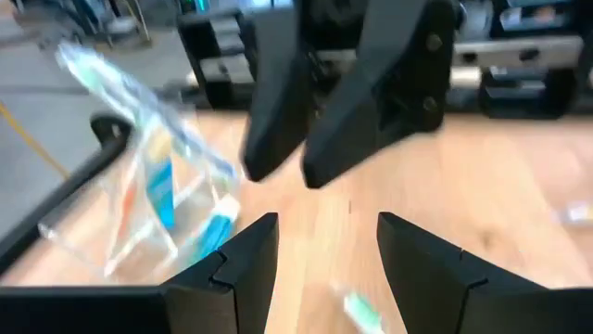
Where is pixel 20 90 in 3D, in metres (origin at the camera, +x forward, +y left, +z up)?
(2.932, 2.743, 0.784)

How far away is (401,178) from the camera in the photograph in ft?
1.139

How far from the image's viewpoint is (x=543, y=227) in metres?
0.280

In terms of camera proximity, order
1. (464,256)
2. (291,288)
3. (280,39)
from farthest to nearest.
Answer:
1. (291,288)
2. (280,39)
3. (464,256)

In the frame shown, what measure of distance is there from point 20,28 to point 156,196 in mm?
5735

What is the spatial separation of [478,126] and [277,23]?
1.263ft

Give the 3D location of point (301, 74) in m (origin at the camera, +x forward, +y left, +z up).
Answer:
(0.121, -0.001, 0.038)

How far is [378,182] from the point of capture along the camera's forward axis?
34.7 cm

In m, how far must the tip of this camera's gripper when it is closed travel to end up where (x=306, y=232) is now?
0.199

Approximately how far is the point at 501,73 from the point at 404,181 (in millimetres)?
218

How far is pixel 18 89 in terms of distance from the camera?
9.699 feet

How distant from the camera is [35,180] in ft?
6.106

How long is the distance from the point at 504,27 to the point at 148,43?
4.289m

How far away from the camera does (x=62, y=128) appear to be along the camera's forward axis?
2.285m

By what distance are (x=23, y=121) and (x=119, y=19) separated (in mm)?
2063

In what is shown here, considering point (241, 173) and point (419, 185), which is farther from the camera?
point (241, 173)

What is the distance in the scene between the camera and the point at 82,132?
2222 mm

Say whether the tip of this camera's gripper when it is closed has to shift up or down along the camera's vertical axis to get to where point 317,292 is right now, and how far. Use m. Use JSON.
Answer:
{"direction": "down", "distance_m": 0.085}

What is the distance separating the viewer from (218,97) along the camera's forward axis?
0.189m

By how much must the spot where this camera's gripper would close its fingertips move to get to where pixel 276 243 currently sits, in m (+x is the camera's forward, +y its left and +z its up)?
(-0.010, 0.017, -0.005)

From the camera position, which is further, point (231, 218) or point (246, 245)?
point (231, 218)

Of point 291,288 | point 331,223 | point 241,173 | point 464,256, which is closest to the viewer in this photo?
point 464,256

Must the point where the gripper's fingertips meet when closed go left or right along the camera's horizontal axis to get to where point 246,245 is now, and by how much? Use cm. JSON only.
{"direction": "left", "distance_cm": 2.4}

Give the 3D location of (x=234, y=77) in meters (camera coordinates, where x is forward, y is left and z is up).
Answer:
(0.172, 0.037, 0.053)

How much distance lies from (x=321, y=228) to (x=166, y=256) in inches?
6.20

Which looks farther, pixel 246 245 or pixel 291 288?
pixel 291 288

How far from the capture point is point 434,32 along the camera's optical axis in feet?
0.348
